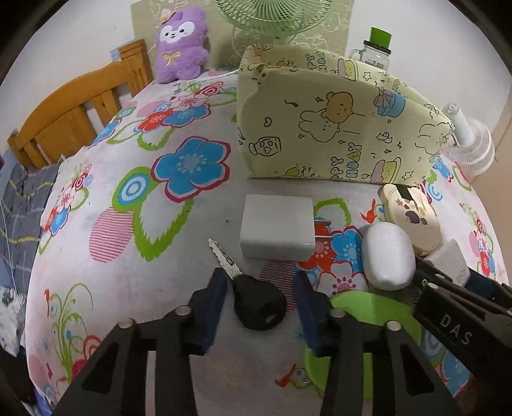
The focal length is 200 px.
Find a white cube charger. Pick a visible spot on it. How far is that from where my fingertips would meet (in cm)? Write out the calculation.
Where the fingertips would meet: pixel (258, 275), depth ≈ 13.1 cm
White cube charger: pixel (278, 224), depth ≈ 11.9 cm
Ahead = object depth - fingertip depth = 11.9 - 13.1 = -1.2 cm
Right of the fingertips ≈ 1.2 cm
Down from the fingertips ≈ -3.4 cm
Distance = √(ahead² + right² + down²) = √((-1.2)² + 1.2² + (-3.4)²) = 3.8 cm
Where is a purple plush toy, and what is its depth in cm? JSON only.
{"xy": [180, 62], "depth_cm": 30.6}
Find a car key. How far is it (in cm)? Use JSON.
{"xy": [260, 304], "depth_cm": 11.0}
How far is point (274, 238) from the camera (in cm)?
11.4
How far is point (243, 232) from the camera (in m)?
0.116
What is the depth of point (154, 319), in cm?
10.8
